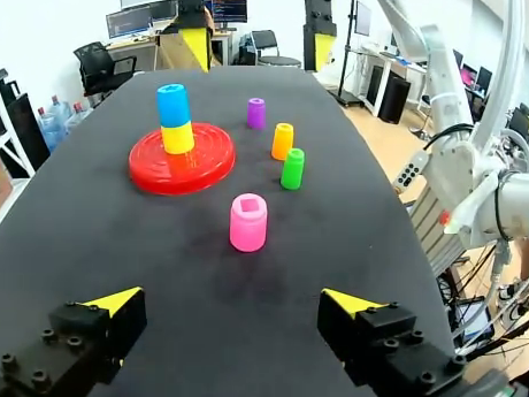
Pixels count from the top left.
**Question:** Does a 2 centimetres opening suffice to grasp the pink cylinder seen at (248,220) across its width?
**Answer:** no

**Question:** Camera distance of the pink cylinder seen at (248,220)? Spell it out.
**Answer:** twenty-three centimetres

